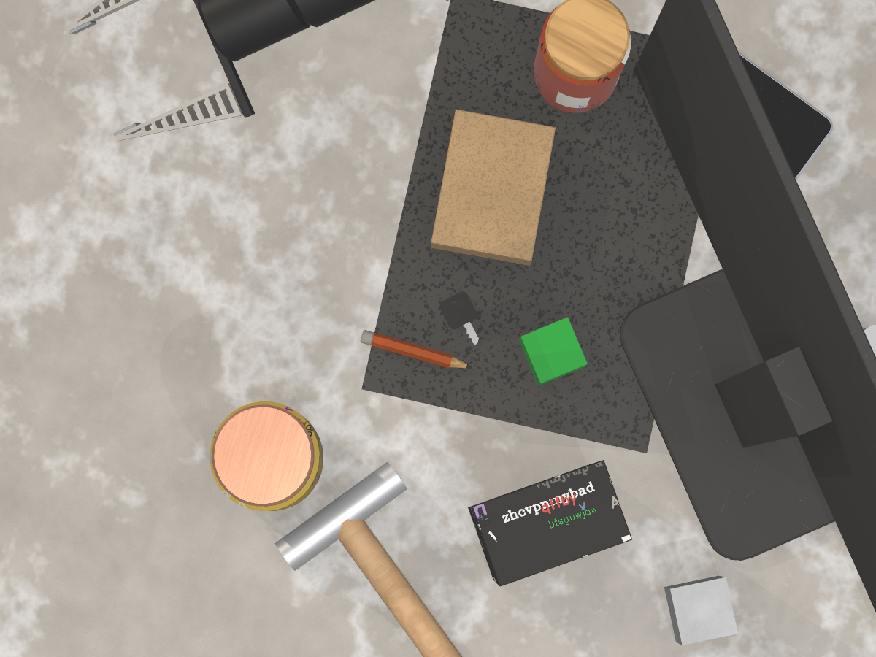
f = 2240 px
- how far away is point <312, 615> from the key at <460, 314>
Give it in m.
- 0.27m
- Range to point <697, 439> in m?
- 1.78m
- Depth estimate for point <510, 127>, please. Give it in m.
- 1.77m
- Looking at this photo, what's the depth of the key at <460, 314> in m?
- 1.79m
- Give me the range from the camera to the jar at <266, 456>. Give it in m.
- 1.69m
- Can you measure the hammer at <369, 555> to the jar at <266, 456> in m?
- 0.13m
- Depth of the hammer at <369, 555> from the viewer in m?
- 1.76m
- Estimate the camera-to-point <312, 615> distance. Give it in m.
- 1.78m
